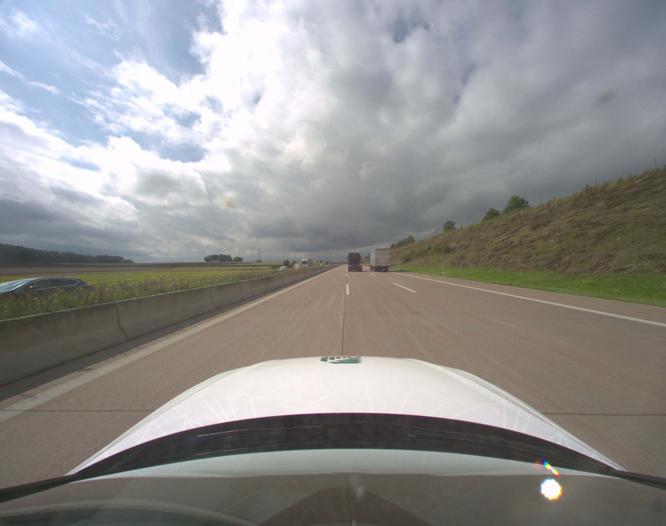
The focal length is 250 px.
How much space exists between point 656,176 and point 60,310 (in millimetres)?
36348

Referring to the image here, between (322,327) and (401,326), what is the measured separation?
6.13 feet

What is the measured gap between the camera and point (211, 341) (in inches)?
198

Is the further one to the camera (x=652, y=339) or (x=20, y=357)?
(x=652, y=339)

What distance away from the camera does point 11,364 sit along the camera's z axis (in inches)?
135

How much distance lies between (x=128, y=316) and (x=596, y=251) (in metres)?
25.2

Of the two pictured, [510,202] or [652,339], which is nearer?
[652,339]

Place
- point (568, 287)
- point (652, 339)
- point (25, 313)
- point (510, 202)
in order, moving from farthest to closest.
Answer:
point (510, 202)
point (568, 287)
point (652, 339)
point (25, 313)

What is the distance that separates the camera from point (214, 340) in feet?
16.6

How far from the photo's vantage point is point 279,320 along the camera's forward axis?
267 inches

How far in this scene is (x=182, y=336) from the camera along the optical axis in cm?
532

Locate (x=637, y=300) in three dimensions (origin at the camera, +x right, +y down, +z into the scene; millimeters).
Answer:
(10757, 1364, 8945)

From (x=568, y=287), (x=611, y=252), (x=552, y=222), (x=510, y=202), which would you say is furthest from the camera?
(x=510, y=202)

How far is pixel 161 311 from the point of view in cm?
627

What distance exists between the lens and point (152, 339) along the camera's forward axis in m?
5.19

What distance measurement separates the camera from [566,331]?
5.32 meters

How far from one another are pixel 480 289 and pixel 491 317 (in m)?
7.63

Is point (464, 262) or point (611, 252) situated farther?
point (464, 262)

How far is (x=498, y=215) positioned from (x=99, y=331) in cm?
5252

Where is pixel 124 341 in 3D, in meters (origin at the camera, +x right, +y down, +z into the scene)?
(-4.28, 1.58, 5.00)

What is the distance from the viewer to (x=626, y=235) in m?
16.5

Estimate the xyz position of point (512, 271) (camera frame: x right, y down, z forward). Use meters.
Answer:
(15.68, 0.88, 22.38)

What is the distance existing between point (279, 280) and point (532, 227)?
29.9m
